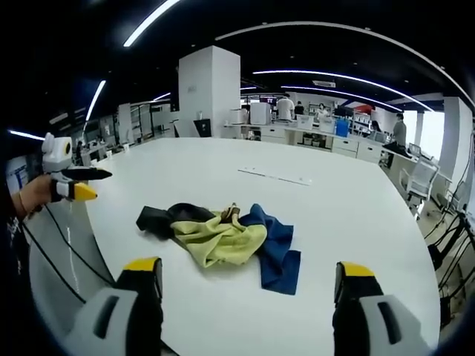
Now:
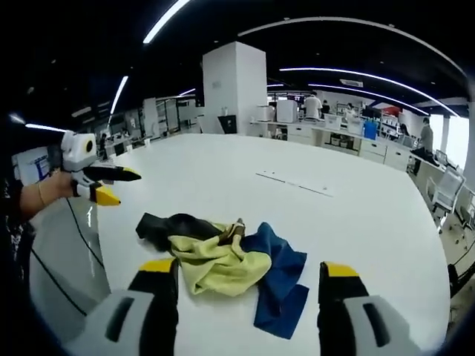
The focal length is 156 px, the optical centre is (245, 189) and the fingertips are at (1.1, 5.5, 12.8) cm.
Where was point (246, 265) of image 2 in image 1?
[248, 232]
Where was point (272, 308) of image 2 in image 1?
[274, 268]
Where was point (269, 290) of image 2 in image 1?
[268, 255]
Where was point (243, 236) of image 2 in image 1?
[239, 216]
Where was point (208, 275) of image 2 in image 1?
[216, 248]
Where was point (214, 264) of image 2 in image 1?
[221, 236]
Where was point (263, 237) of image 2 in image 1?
[256, 214]
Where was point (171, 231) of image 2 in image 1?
[173, 219]
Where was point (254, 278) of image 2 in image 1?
[255, 246]
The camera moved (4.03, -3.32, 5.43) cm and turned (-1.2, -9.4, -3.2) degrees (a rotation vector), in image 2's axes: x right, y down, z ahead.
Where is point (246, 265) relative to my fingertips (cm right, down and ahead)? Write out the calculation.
In image 1: (248, 232)
Lens distortion: too large to triangulate
Estimated depth: about 19.3 cm
Right of the camera: about 0.1 cm
Down from the camera: about 10.2 cm
Offset = (right, down, depth) - fingertips = (0.1, 10.2, 19.3) - (1.1, 5.5, 12.8) = (-1.0, 4.7, 6.5) cm
Is that point where the fingertips would close? no
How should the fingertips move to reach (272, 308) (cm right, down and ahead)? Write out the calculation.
In image 1: (274, 268)
Lens distortion: too large to triangulate
Estimated depth: about 16.6 cm
Right of the camera: about 3.6 cm
Down from the camera: about 16.2 cm
Offset = (right, down, depth) - fingertips = (3.6, 16.2, 16.6) - (1.1, 5.5, 12.8) = (2.5, 10.7, 3.8) cm
Is that point where the fingertips would close? no
